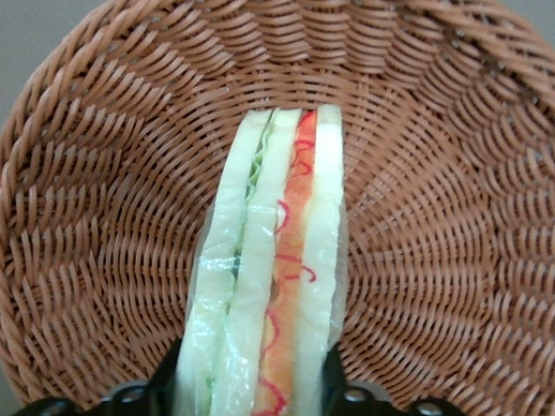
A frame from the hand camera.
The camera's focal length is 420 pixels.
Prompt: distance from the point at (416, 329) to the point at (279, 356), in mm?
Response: It's about 122 mm.

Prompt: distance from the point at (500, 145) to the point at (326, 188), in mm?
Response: It's about 93 mm.

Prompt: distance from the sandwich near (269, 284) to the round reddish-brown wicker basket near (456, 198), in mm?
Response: It's about 124 mm.

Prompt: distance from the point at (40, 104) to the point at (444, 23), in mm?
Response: It's about 167 mm.

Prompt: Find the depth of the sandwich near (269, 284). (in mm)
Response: It's about 144 mm away.

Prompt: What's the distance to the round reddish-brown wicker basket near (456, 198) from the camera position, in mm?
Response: The depth is 214 mm.

